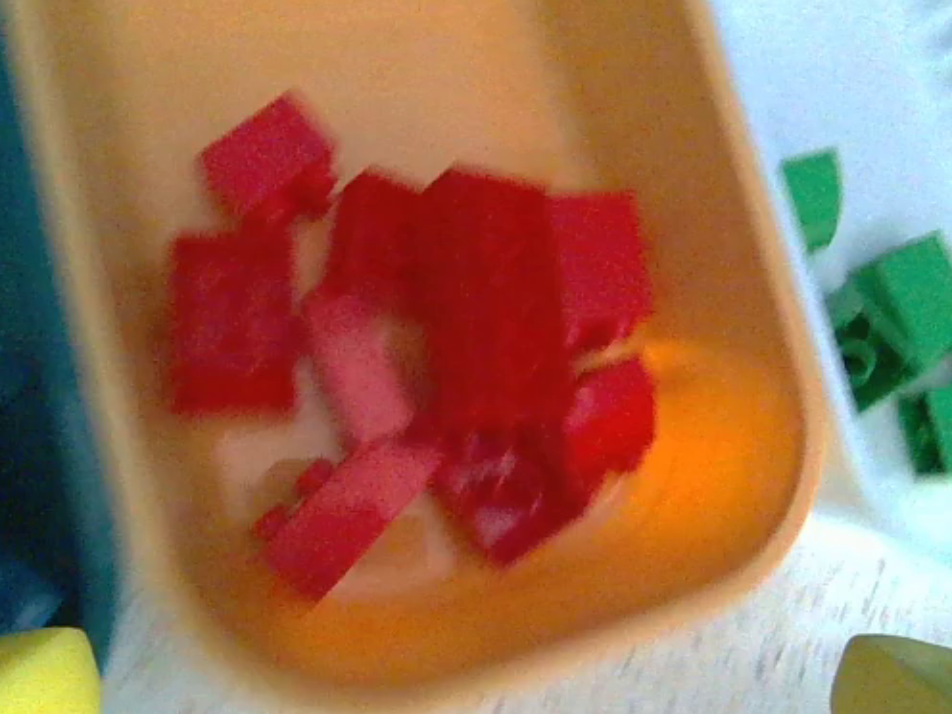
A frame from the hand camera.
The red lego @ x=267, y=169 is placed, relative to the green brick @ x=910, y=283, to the left in this shot.
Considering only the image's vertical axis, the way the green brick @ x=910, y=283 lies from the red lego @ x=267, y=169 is down.
